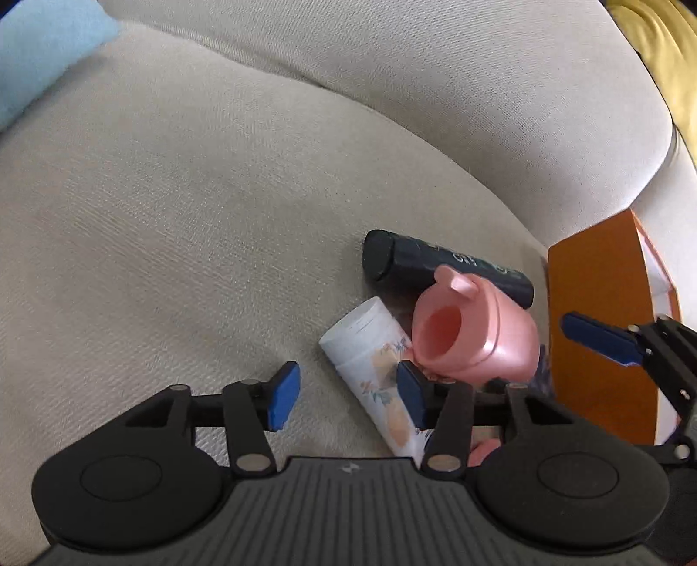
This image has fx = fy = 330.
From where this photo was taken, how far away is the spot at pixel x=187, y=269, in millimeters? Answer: About 147 mm.
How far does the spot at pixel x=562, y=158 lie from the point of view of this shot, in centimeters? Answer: About 27 cm.
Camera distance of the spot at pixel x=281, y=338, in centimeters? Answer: About 16 cm.
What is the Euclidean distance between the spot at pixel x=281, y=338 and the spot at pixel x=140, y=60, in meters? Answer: About 0.24 m.
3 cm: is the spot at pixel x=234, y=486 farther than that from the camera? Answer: Yep.
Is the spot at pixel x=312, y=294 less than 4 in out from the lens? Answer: Nope.
